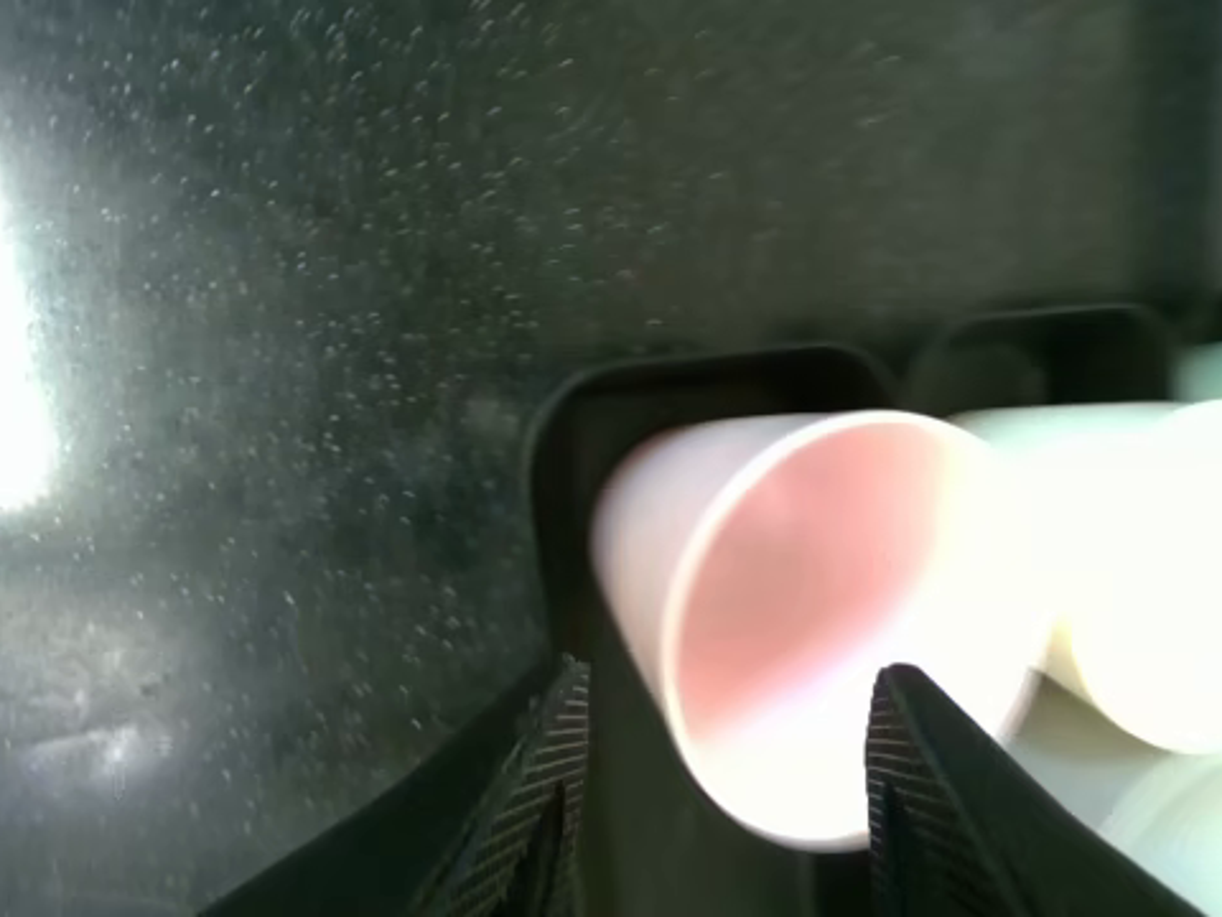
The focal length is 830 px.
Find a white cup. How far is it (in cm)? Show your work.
Pixel: (1182, 492)
Opposite edges: (1149, 403), (1162, 744)
Size in pixels = √((1162 - 1149)² + (744 - 403)²) = 341 px
Physical size ≈ 7.4 cm
Distance from the camera = focal length × physical size / size in pixels = 830 × 7.4 / 341 = 18.0 cm
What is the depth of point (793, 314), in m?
0.229
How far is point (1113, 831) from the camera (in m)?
0.178
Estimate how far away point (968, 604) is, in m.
0.159
